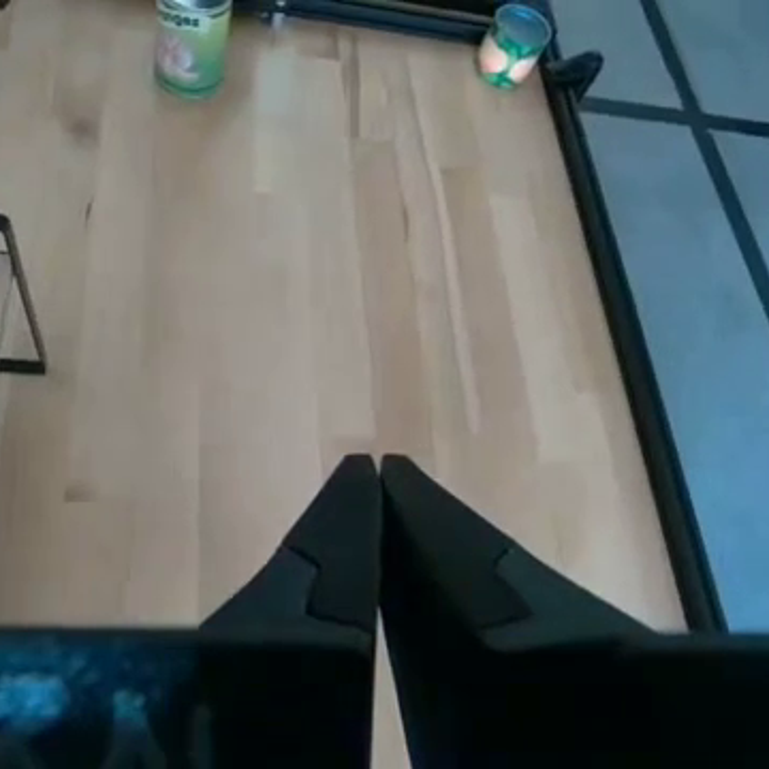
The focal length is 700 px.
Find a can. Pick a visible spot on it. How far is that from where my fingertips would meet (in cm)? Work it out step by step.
Where the fingertips would meet: at (369, 500), depth ~ 10.9 cm
Can: at (189, 33), depth ~ 61.2 cm
Forward = object depth - fingertip depth = 61.2 - 10.9 = 50.3 cm
Right of the fingertips ~ -11.1 cm
Down from the fingertips ~ -32.8 cm
Distance = sqrt(forward**2 + right**2 + down**2) = sqrt(50.3**2 + (-11.1)**2 + (-32.8)**2) = 61.1 cm
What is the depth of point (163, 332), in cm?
55.9
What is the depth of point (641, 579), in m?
0.55
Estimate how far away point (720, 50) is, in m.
2.34
